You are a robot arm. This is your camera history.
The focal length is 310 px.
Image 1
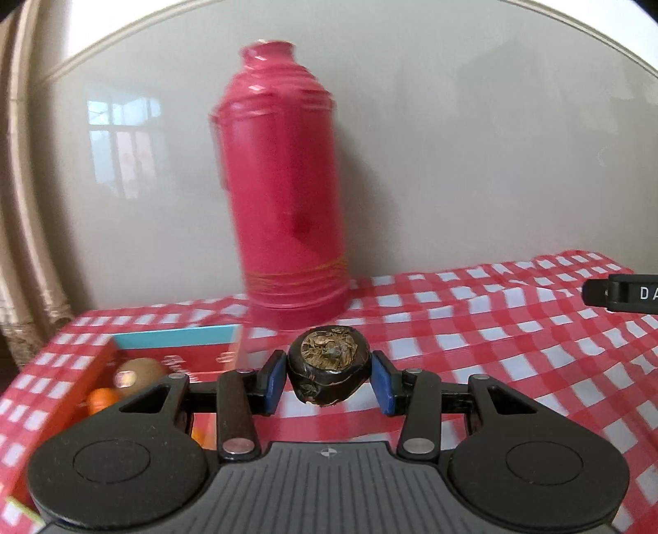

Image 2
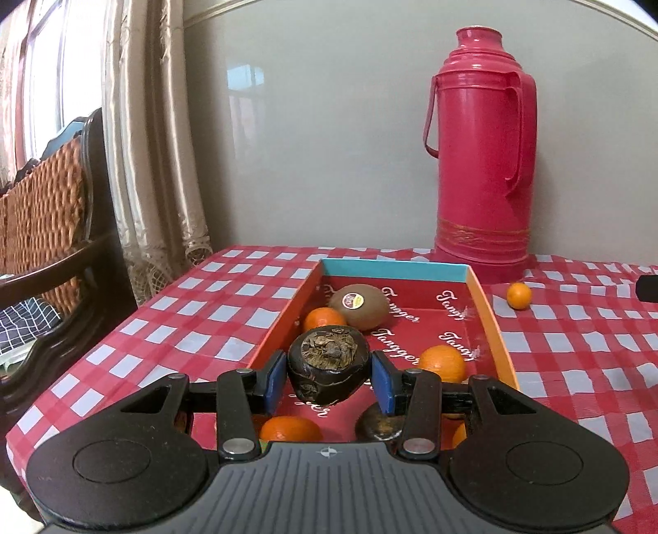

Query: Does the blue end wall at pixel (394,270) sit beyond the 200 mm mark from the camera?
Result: Yep
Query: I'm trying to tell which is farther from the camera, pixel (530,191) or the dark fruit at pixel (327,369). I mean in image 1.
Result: Pixel (530,191)
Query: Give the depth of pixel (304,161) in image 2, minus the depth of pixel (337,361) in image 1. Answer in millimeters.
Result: 408 mm
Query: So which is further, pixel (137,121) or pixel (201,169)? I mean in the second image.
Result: Pixel (201,169)
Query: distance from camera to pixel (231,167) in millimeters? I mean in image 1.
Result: 324 mm
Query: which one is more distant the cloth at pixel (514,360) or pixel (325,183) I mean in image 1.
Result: Pixel (325,183)
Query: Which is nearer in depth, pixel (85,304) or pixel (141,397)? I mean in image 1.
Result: Pixel (141,397)
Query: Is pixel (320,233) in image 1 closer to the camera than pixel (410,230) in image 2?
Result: Yep
